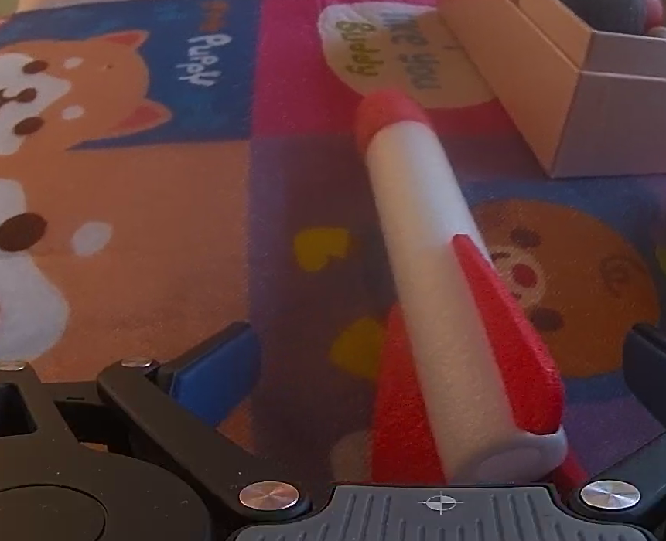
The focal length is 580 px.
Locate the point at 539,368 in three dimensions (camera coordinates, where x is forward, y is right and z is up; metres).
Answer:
(0.115, 0.043, -0.021)

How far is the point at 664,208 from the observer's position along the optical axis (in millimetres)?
219

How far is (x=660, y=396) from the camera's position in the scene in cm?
10.7

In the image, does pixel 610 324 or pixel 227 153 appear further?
pixel 227 153

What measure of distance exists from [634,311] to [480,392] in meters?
0.095

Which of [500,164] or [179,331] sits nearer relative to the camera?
[179,331]

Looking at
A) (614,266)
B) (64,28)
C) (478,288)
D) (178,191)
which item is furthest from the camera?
(64,28)

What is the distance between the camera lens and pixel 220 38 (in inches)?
12.55

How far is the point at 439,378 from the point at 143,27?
0.306 meters

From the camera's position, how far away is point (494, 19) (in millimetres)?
263

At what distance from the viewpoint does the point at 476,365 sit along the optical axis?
12.3 centimetres

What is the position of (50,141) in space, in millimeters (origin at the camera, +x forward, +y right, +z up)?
(243, -134, 54)

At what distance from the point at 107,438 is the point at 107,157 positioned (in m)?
0.170

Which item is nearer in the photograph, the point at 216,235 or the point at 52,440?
the point at 52,440

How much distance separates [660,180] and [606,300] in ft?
0.295

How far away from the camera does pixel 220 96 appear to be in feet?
0.890

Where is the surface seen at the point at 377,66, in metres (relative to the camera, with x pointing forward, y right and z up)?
(0.297, 0.022, 0.110)

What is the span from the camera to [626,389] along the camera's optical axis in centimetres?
15.8

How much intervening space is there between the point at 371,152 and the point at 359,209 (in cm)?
2.3

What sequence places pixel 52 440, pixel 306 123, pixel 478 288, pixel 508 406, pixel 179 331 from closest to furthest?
pixel 52 440 → pixel 508 406 → pixel 478 288 → pixel 179 331 → pixel 306 123

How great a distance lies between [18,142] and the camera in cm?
24.2

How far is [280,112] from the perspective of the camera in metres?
0.261
